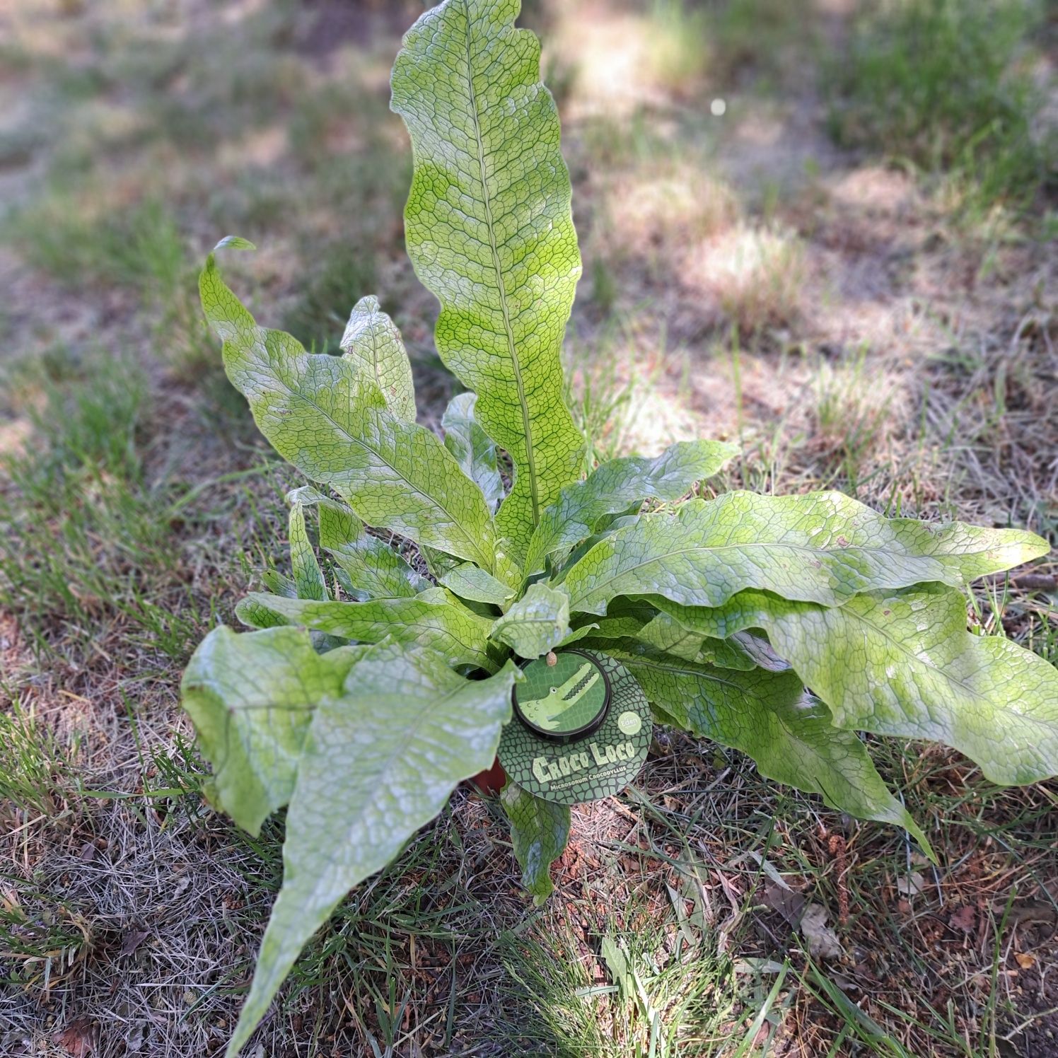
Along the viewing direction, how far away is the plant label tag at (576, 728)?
around 49.1 centimetres
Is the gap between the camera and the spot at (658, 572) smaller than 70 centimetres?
yes
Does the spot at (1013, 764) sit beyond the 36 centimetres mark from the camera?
yes
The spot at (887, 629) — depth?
around 49.5 centimetres
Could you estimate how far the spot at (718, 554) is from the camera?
around 49.4 centimetres
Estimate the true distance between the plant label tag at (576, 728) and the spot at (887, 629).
around 15.8 centimetres
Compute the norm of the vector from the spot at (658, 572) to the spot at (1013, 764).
around 18.5 centimetres
